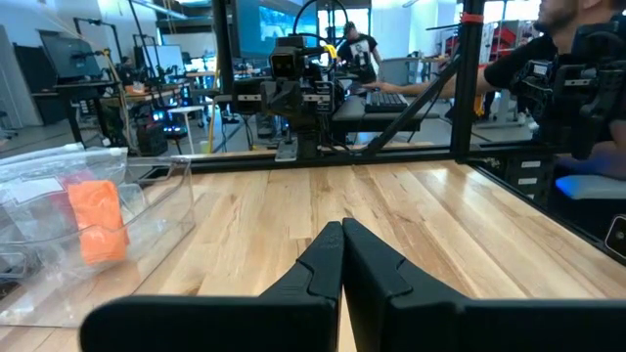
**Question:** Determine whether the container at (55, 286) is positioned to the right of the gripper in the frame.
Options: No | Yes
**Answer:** No

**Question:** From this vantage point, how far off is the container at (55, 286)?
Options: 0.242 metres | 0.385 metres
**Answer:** 0.385 metres

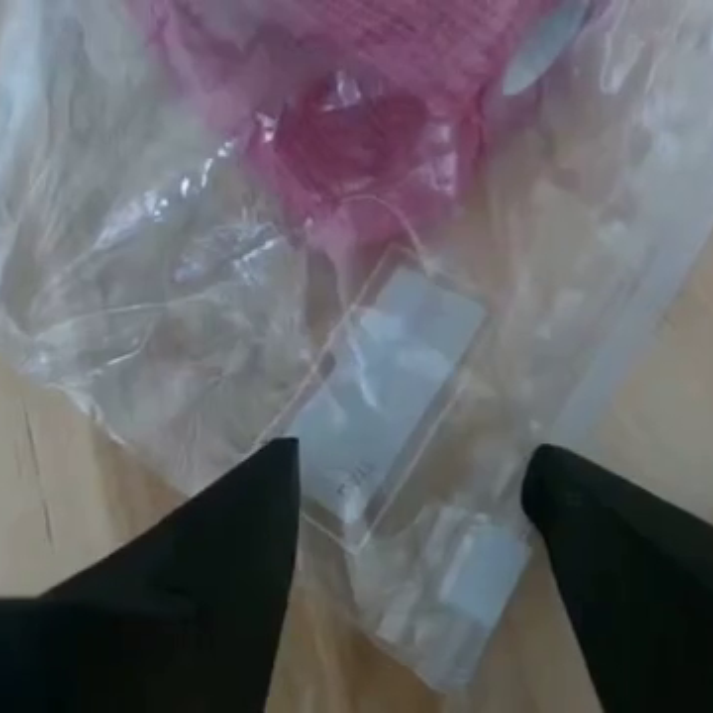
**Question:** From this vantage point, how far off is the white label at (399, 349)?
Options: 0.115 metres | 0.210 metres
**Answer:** 0.115 metres

